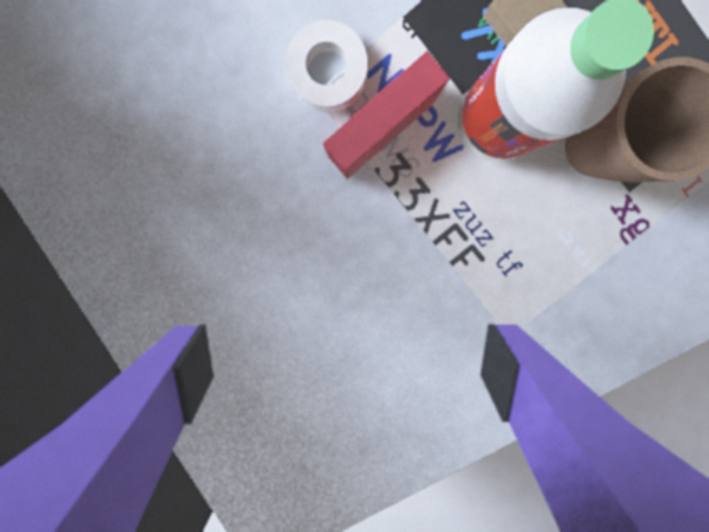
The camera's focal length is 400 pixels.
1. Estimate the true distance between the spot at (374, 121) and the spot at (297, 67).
0.09 m
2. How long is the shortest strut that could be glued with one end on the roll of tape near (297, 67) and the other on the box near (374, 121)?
0.02 m
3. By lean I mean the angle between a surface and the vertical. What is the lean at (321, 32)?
90°
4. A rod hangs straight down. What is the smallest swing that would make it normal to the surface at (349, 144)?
0°
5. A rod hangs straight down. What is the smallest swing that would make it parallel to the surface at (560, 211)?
90°
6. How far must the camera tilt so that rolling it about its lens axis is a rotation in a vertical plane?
84°
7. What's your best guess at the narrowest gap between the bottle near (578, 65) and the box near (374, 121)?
0.02 m
